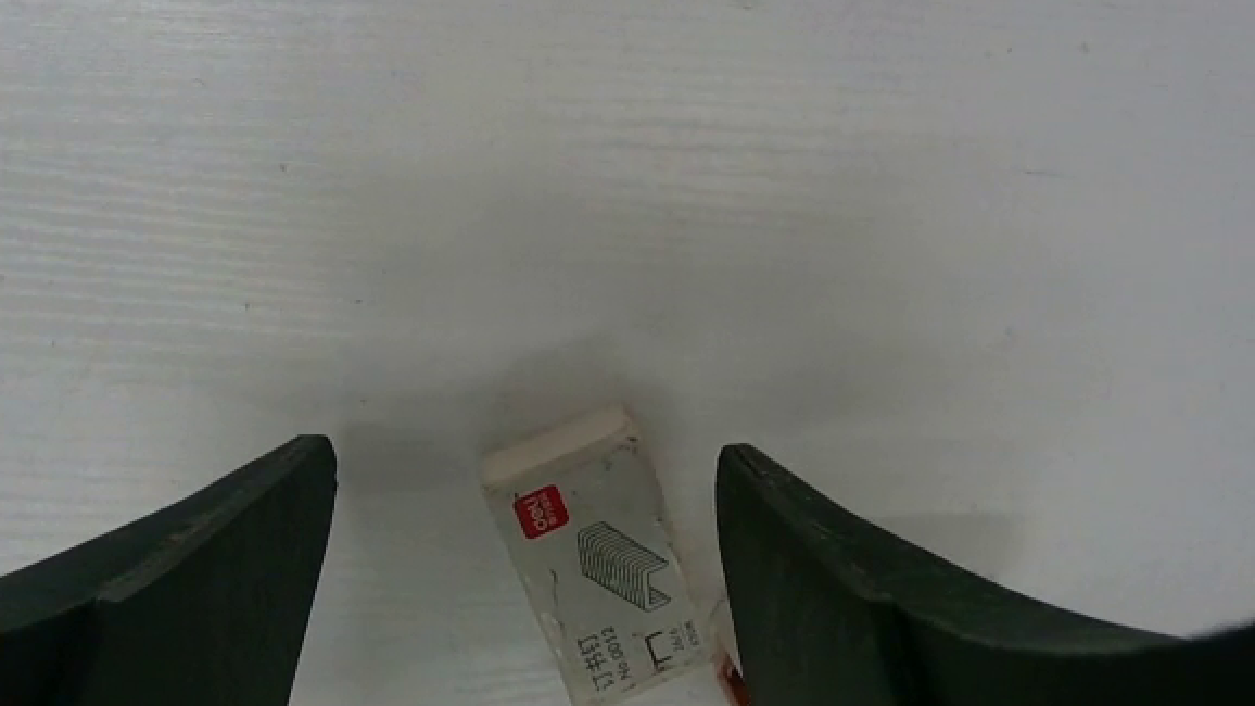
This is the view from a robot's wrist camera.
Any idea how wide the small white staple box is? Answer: 0.03 metres.
